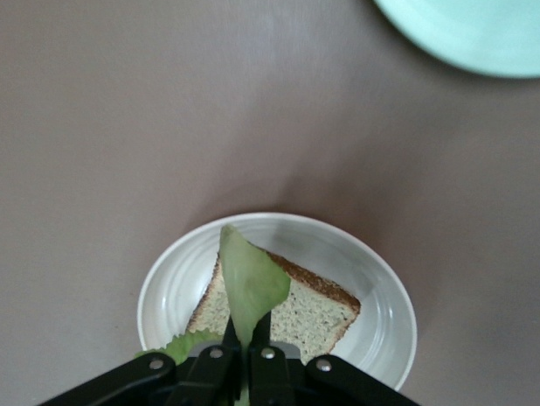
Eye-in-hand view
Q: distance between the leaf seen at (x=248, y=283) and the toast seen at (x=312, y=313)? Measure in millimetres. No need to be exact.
Around 126 mm.
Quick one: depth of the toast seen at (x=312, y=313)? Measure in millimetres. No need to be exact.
Around 238 mm.
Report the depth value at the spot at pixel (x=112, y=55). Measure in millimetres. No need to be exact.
Around 211 mm.
